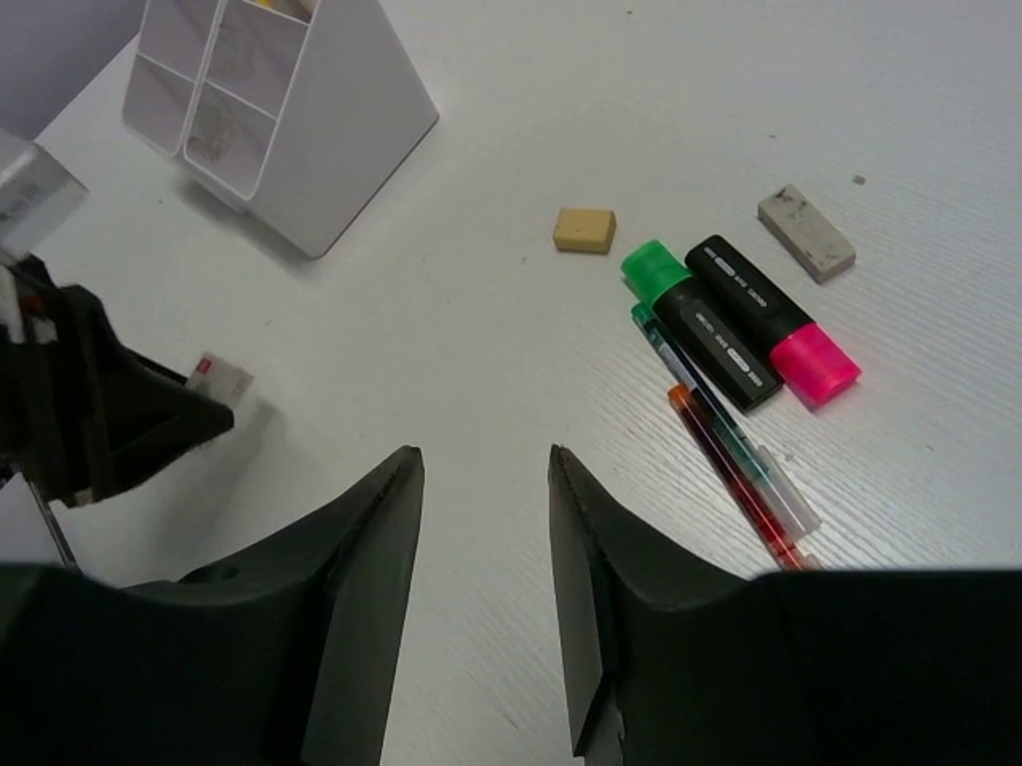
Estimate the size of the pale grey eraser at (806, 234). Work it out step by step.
Real size: about 5.6 cm
Endpoints: (768, 196), (842, 270)
Size in the image = sqrt((842 - 768)^2 + (270 - 196)^2) = 105 px
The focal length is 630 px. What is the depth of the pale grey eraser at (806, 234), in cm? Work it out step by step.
Depth = focal length * real size / size in the image = 630 * 5.6 / 105 = 33.6 cm
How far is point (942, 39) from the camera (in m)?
0.343
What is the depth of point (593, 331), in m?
0.349
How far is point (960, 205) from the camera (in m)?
0.306
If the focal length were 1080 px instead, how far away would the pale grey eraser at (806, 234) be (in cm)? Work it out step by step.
Depth = focal length * real size / size in the image = 1080 * 5.6 / 105 = 57.6 cm
